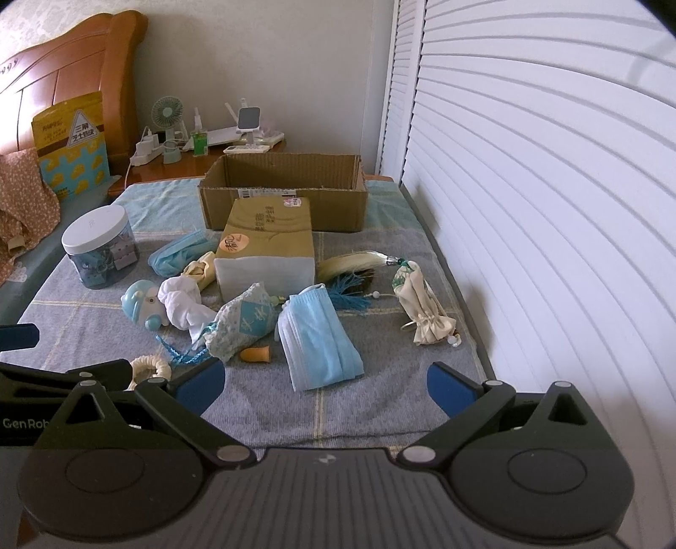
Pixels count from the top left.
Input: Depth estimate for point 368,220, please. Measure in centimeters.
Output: 45.5 centimeters
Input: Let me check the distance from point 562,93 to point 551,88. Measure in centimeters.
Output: 1.6 centimeters
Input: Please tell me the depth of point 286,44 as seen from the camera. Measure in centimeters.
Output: 80.9 centimeters
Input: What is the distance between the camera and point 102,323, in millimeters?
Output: 288 millimeters
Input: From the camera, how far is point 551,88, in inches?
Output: 6.5 inches
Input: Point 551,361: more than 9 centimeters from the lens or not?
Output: yes
